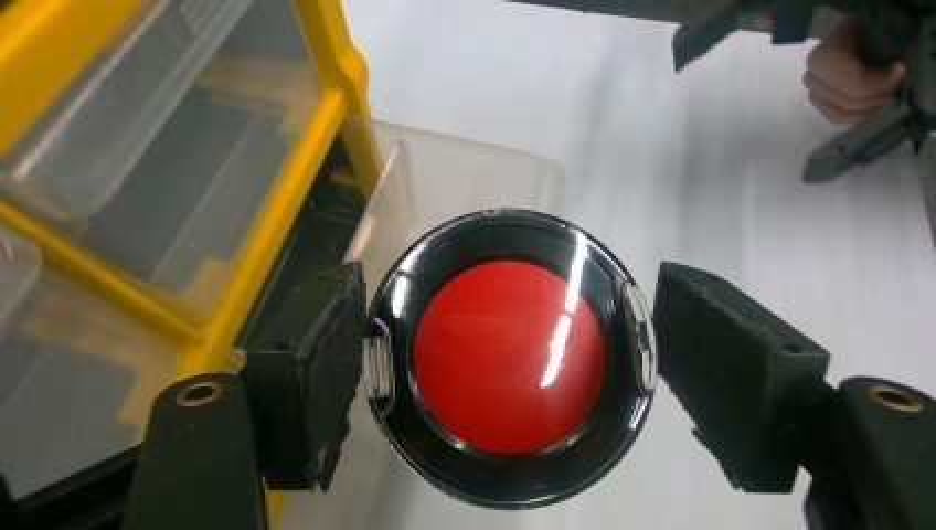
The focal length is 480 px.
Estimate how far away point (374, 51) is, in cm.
40.5
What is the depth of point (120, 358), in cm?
13.2
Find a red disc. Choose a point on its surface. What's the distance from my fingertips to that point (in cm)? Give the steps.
Where the fingertips would meet: pixel (509, 297), depth ~ 11.4 cm
Red disc: pixel (508, 354), depth ~ 8.5 cm
Ahead = object depth - fingertip depth = 8.5 - 11.4 = -2.9 cm
Right of the fingertips ~ -0.2 cm
Down from the fingertips ~ 0.8 cm
Distance = sqrt(ahead**2 + right**2 + down**2) = sqrt((-2.9)**2 + (-0.2)**2 + 0.8**2) = 3.0 cm
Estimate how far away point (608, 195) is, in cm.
33.0
